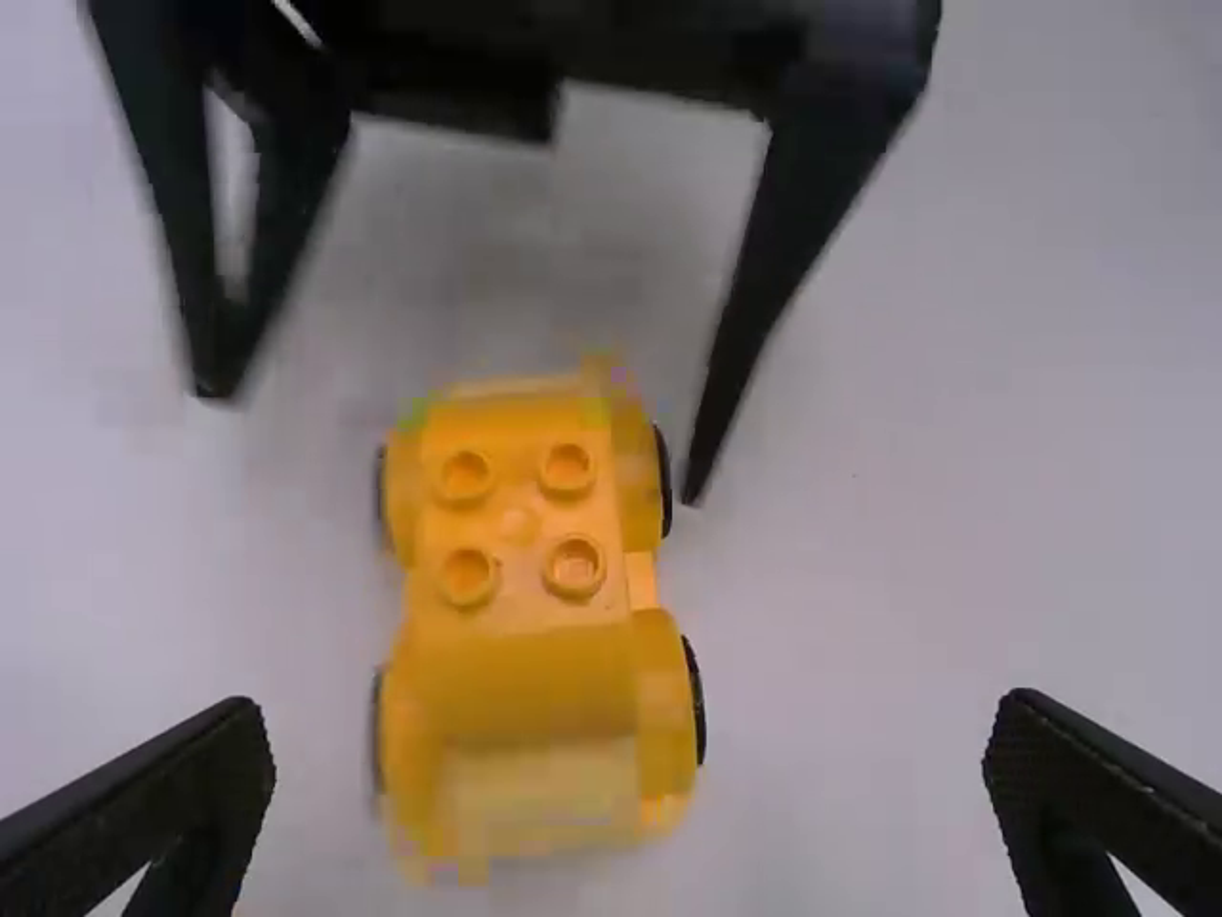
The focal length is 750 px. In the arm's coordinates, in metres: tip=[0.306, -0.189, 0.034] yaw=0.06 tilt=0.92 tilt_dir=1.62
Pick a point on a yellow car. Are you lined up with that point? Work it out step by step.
Yellow car: at (526, 633)
Going straight down, the gripper lands at: (628, 760)
Gap right in the picture ≈ -0.016 m
Gap up in the picture ≈ 0.017 m
Picture right, in the arm's axes = (cos(yaw), sin(yaw)) = (cos(0.06), sin(0.06)) = (0.998, 0.060)
Picture up, in the arm's axes = (-sin(yaw), cos(yaw)) = (-0.060, 0.998)
Move = gap right · picture right + gap up · picture up = -0.016 · (0.998, 0.060) + 0.017 · (-0.060, 0.998) = (-0.017, 0.016) m
Target = tip + move = (0.306, -0.189) + (-0.017, 0.016) = (0.289, -0.173) m
Distance to move = √((-0.017)² + 0.016²) = 0.023 m
Lined up (within 0.02 m)? 0.023 ≥ 0.02, so no
